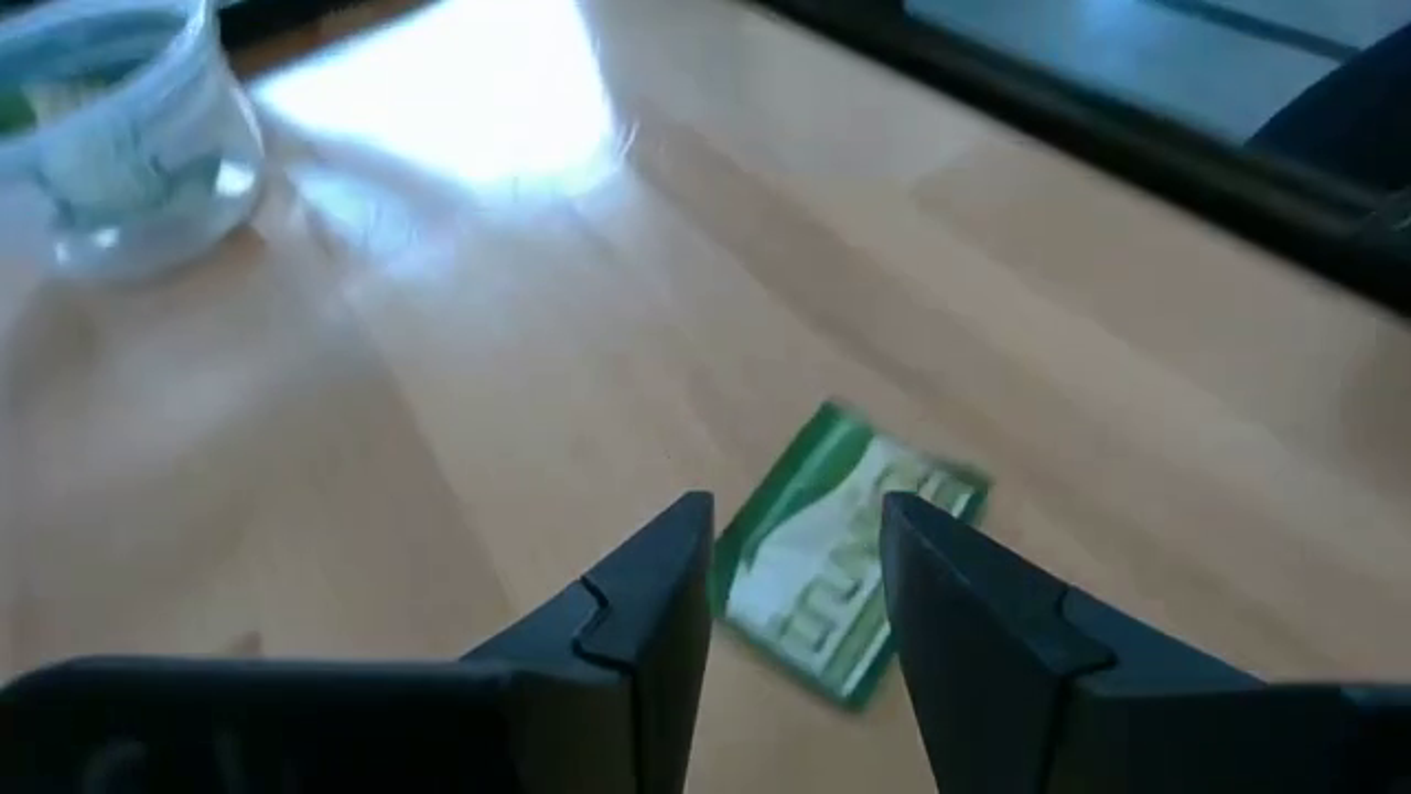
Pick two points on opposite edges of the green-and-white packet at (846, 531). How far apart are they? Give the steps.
Real span ~ 5.1 cm
Endpoints: (770, 657), (900, 444)
Apparent span = sqrt((900 - 770)**2 + (657 - 444)**2) = 250 px
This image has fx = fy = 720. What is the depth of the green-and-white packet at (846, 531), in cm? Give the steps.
Distance = focal length * real span / apparent span = 720 * 5.1 / 250 = 14.7 cm
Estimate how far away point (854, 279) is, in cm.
18.2
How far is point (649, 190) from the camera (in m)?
0.22
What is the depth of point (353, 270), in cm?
21.5
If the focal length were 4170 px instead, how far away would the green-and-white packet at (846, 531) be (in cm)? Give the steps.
Distance = focal length * real span / apparent span = 4170 * 5.1 / 250 = 85.1 cm
